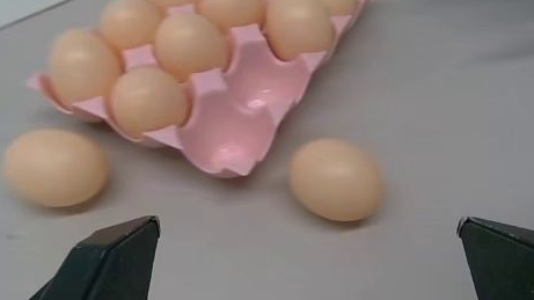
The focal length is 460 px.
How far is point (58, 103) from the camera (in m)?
0.242
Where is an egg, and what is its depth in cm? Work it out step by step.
Location: (337, 181)
Opposite edges: (290, 180), (383, 180)
Size in pixels = 383 - 290 = 93 px
Real size ≈ 4.3 cm
Depth = focal length × real size / size in pixels = 460 × 4.3 / 93 = 21.3 cm
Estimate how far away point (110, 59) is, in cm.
24.3
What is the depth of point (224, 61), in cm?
25.2
